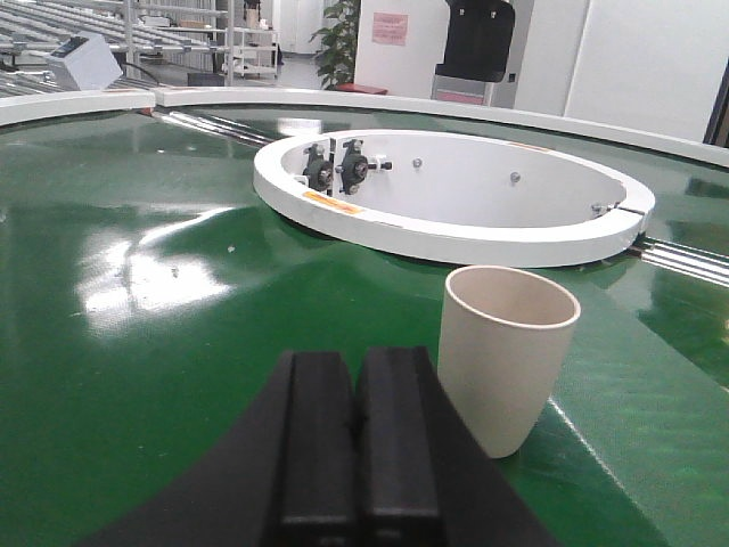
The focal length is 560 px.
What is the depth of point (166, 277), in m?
0.524
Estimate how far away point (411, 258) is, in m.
0.617
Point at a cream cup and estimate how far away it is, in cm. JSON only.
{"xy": [507, 359], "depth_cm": 30.9}
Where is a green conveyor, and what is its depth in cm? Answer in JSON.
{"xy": [172, 286], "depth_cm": 50.9}
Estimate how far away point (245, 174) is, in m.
0.862
